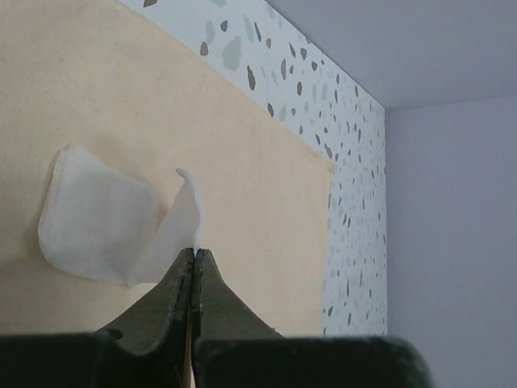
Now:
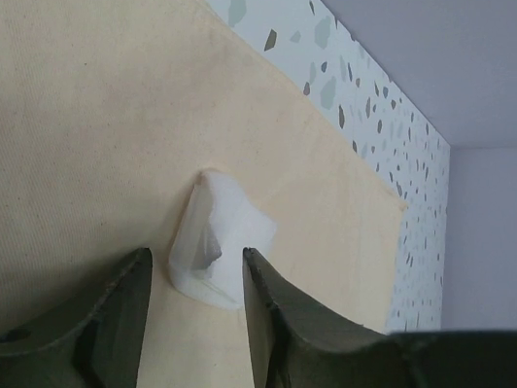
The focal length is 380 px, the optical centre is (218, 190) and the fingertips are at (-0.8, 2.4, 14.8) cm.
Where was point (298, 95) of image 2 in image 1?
[187, 54]
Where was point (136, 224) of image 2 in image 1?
out of view
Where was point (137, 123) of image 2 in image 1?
out of view
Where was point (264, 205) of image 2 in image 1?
[155, 172]
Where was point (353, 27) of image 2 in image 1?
out of view
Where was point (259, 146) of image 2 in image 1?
[139, 107]
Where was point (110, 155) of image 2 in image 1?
out of view
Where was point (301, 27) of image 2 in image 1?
out of view
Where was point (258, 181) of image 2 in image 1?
[141, 146]
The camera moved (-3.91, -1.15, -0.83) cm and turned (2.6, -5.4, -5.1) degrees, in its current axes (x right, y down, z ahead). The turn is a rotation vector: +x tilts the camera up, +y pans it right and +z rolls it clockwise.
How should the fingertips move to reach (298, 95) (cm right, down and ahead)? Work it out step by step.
Same point in image 1: (187, 54)
Lens distortion: small
With the camera's turn undone = (187, 54) rotated by (-2.6, 5.4, 5.1) degrees = (234, 73)
Shift in x = 234 - 298 = -64 px
Pixels from centre = 234 - 218 = 16 px
Depth = (focal length * move right - pixels from centre * move ahead) / shift = (380 * (-3.91) - 16 * (-0.83)) / (-64) = (-1485.8 - (-13.28)) / (-64) = -1472.52 / (-64) = 23.0 cm
Right of the camera = (x - centre x) * depth / focal length = (298 - 218) * 23.0 / 380 = 4.8 cm
Down from the camera = (y - centre y) * depth / focal length = (95 - 190) * 23.0 / 380 = -5.8 cm
From the fingertips = (right, down, depth) - fingertips = (4.8, -5.8, 23.0) - (-0.8, 2.4, 14.8) = (5.6, -8.2, 8.2) cm
Between the fingers? no
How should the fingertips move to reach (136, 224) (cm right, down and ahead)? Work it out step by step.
Same point in image 1: out of view, so can't triangulate
Estimated depth: about 14.1 cm
Right of the camera = (x - centre x) * depth / focal length = (136 - 218) * 14.1 / 380 = -3.0 cm
Down from the camera = (y - centre y) * depth / focal length = (224 - 190) * 14.1 / 380 = 1.3 cm
From the fingertips = (right, down, depth) - fingertips = (-3.0, 1.3, 14.1) - (-0.8, 2.4, 14.8) = (-2.2, -1.1, -0.7) cm
Between the fingers? maybe
